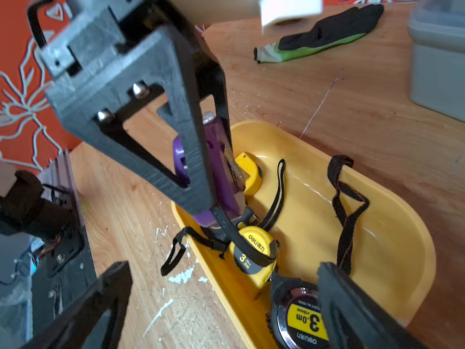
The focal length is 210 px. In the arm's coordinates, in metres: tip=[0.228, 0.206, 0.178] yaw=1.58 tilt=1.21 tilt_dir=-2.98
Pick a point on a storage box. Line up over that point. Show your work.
Storage box: at (390, 248)
Going straight down, the gripper lands at: (282, 313)
Offset right in the picture ~ 0.105 m
Offset up in the picture ~ 0.050 m
Picture right, in the arm's axes = (cos(yaw), sin(yaw)) = (cos(1.58), sin(1.58)) = (-0.009, 1.000)
Picture up, in the arm's axes = (-sin(yaw), cos(yaw)) = (-1.000, -0.009)
Move = offset right * picture right + offset up * picture up = 0.105 * (-0.009, 1.000) + 0.050 * (-1.000, -0.009) = (-0.051, 0.105) m
Target = tip + move = (0.228, 0.206) + (-0.051, 0.105) = (0.177, 0.311) m
Length of the move = sqrt((-0.051)**2 + 0.105**2) = 0.117 m
Lined up before moving (within 0.02 m)? 0.117 >= 0.02, so no
